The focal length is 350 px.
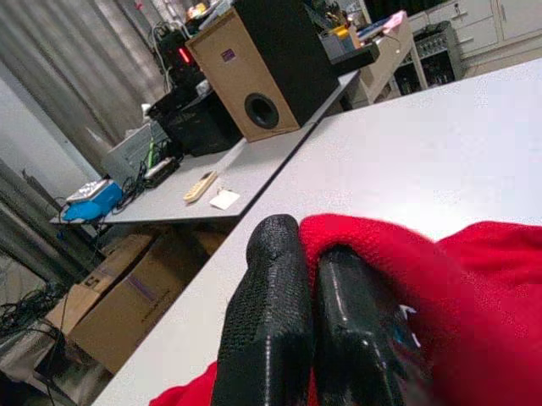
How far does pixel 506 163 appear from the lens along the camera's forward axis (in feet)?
1.46

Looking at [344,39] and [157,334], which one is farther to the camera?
[344,39]

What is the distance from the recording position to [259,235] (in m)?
0.08

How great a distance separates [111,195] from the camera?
1357 mm

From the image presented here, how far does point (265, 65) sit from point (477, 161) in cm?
58.3

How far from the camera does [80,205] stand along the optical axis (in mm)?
1341

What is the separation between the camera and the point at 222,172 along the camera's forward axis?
1010 mm

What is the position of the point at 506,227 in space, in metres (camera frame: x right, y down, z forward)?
(0.233, 0.021, 0.338)

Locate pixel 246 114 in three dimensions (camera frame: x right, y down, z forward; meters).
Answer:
(-0.088, -0.282, 1.034)

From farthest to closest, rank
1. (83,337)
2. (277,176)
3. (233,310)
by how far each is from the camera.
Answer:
(83,337), (277,176), (233,310)

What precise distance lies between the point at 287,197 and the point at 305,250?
61.0cm

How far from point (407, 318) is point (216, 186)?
88.9 centimetres

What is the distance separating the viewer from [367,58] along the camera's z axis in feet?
3.62

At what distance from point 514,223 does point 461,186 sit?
12.2 centimetres

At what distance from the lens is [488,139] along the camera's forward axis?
505 millimetres

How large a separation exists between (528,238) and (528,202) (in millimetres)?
84

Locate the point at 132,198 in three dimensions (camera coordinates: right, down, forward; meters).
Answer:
(-0.557, -0.032, 1.317)

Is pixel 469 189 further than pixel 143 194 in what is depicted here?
No

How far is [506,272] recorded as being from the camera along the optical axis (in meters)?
0.30

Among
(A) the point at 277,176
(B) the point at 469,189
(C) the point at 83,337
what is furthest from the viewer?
(C) the point at 83,337

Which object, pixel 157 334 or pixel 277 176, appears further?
pixel 277 176

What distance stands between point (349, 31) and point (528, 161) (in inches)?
39.05

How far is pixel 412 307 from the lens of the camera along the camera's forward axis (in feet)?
0.24
